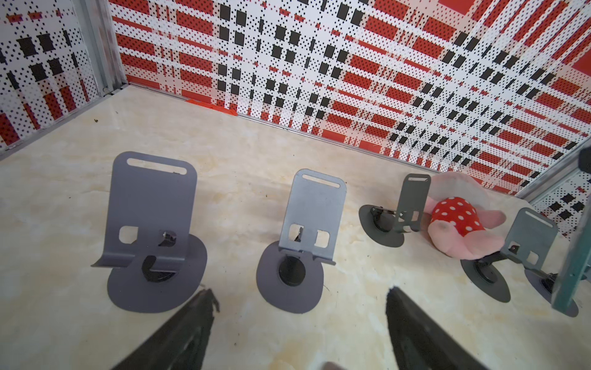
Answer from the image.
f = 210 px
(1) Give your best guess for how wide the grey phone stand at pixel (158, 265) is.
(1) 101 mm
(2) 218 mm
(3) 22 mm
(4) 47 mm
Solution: 1
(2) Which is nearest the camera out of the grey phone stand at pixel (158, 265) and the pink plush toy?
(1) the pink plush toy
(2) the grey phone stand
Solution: 2
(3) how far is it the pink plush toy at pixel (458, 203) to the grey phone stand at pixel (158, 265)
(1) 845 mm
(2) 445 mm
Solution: 2
